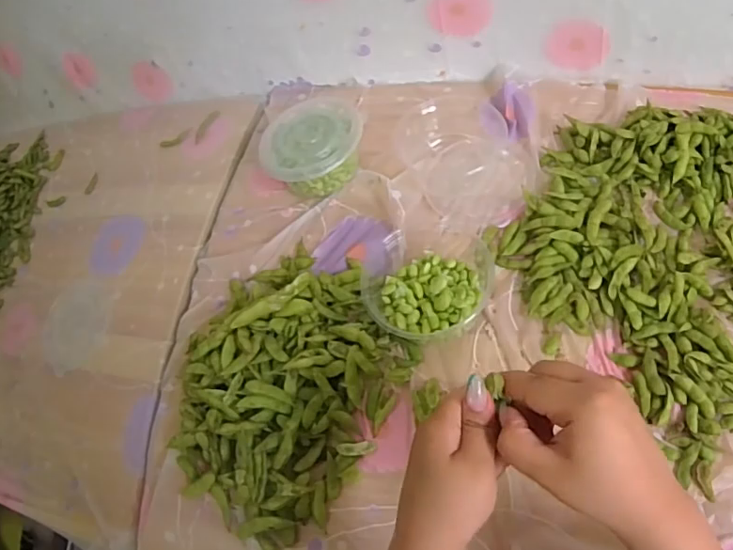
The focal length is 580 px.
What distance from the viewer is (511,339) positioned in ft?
1.65

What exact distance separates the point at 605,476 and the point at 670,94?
1.784ft

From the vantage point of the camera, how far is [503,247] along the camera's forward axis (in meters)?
0.55

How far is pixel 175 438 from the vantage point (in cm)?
52.6

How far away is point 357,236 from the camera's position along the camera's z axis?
24.02 inches

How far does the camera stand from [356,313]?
0.56 metres

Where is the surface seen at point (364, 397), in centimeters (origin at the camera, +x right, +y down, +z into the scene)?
(-0.5, 10.7, 50.9)

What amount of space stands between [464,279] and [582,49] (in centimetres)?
33.1

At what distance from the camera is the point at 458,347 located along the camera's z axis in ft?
1.69

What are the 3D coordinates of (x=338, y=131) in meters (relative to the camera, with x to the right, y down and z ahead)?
(-0.035, -0.151, 0.612)

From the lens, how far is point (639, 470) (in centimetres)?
26.2

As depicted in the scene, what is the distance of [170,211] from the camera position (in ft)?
2.34

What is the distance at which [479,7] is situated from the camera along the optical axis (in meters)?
0.60

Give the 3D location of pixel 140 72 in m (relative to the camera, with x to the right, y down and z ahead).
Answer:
(-0.376, -0.295, 0.819)
